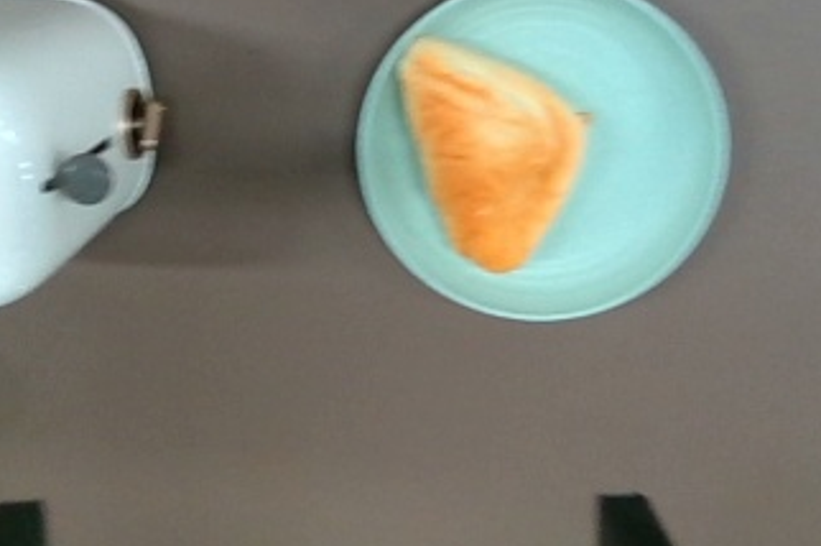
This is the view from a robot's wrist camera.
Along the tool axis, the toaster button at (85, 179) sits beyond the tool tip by 11.6 in.
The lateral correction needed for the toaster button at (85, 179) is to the left.
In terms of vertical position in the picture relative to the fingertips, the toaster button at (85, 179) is further up.
